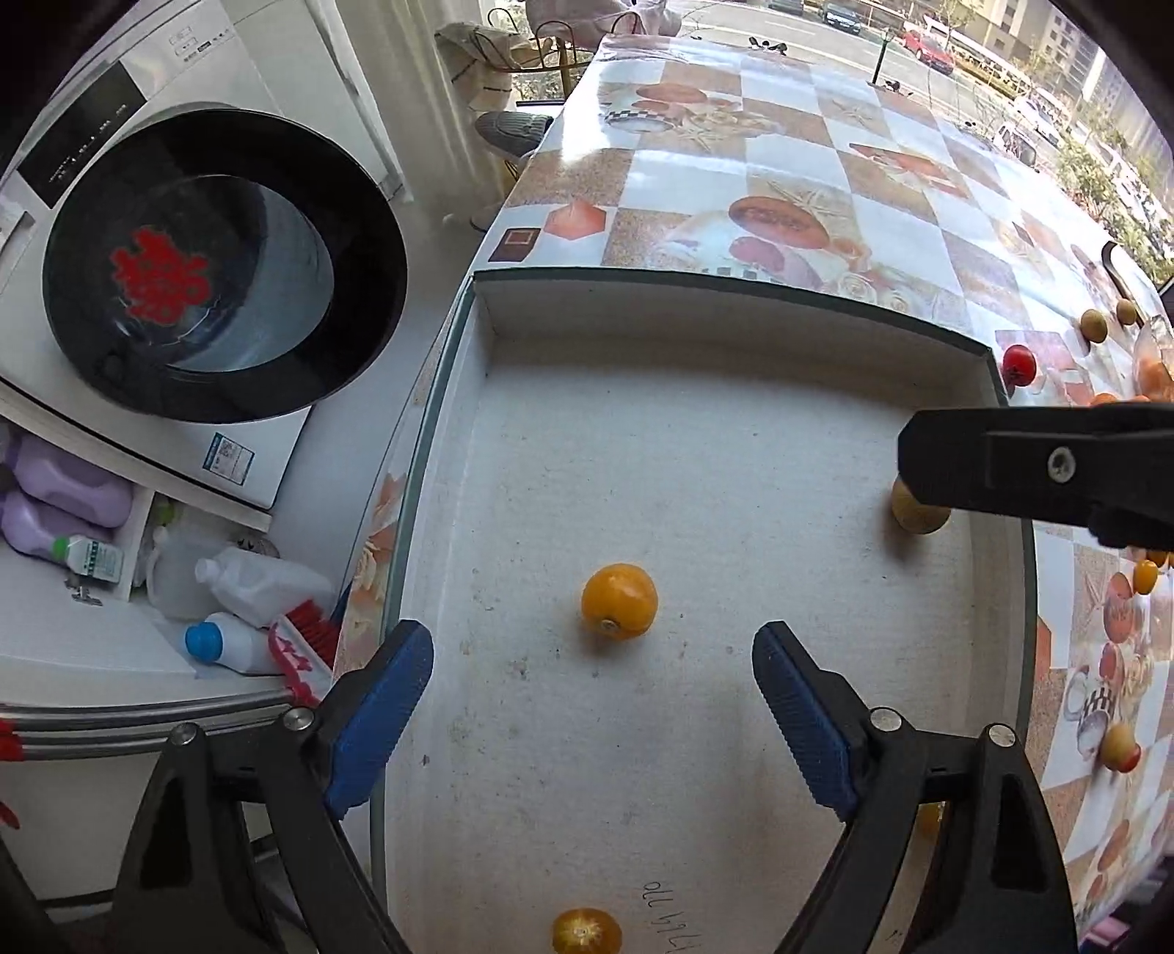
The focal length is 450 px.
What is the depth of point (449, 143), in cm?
68.4
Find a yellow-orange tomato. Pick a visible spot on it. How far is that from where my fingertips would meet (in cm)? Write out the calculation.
Where the fingertips would meet: at (589, 619), depth ≈ 13.1 cm
Yellow-orange tomato: at (618, 600), depth ≈ 11.5 cm
Forward = object depth - fingertip depth = 11.5 - 13.1 = -1.6 cm
Right of the fingertips ≈ 0.8 cm
Down from the fingertips ≈ -0.9 cm
Total distance = sqrt(forward^2 + right^2 + down^2) = sqrt((-1.6)^2 + 0.8^2 + (-0.9)^2) = 2.0 cm
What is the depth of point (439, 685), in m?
0.125
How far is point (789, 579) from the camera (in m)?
0.128
